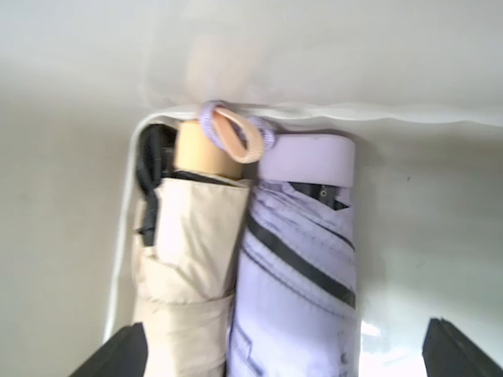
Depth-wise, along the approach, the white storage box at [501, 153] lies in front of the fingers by 3.4 inches.
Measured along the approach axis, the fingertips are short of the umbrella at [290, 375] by 1.0 inches.
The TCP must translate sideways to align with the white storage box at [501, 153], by 4.4 inches right.
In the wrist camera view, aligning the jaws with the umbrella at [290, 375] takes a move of 0.1 inches right and 2.2 inches down.
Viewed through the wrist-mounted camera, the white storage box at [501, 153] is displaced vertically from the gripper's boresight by 0.7 inches up.
